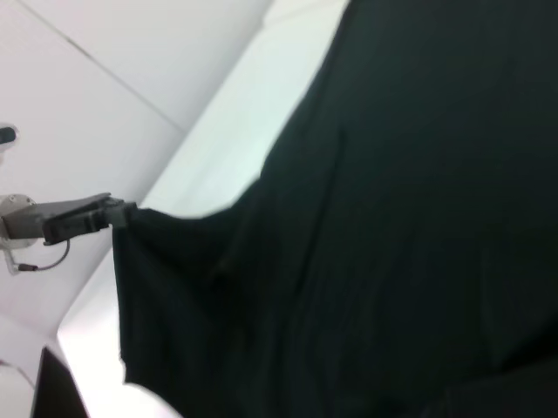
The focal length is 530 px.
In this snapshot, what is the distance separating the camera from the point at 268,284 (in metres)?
0.467

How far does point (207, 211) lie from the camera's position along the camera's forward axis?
644 millimetres

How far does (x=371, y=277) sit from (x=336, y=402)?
0.295 ft

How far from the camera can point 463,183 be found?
0.368 metres

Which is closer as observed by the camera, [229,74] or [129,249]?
[129,249]

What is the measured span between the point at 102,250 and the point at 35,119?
22.7cm

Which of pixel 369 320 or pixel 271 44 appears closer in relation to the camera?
pixel 369 320

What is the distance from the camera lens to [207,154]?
0.761 metres

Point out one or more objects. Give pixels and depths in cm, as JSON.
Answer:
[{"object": "stretched cloth", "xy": [392, 219], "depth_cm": 39.9}]

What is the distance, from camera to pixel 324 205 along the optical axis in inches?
18.45

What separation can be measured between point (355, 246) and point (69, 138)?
0.582m

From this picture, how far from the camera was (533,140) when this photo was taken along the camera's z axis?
1.129ft

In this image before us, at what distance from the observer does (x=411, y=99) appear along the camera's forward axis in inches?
18.23

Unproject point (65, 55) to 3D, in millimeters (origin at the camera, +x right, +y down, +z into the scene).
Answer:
(-327, -232, 798)

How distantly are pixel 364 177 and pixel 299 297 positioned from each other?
116 millimetres

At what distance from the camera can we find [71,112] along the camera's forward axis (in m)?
0.818

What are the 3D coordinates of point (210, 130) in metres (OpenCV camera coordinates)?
(-0.114, -0.123, 0.813)

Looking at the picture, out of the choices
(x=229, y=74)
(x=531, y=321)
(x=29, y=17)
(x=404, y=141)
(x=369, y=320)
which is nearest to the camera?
(x=531, y=321)
